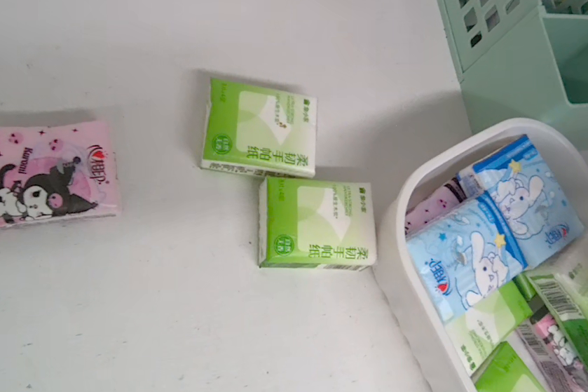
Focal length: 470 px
Q1. Looking at a see-through print of this image from behind, is the pink pack located at x=44, y=171 to the left or right of the green pack located at x=259, y=121?
(A) right (B) left
A1. (A) right

Q2. If I put my fingers on the left side of the green pack located at x=259, y=121, from the camera's view, are they between the green pack located at x=259, y=121 and the pink pack located at x=44, y=171?
(A) yes (B) no
A2. (A) yes

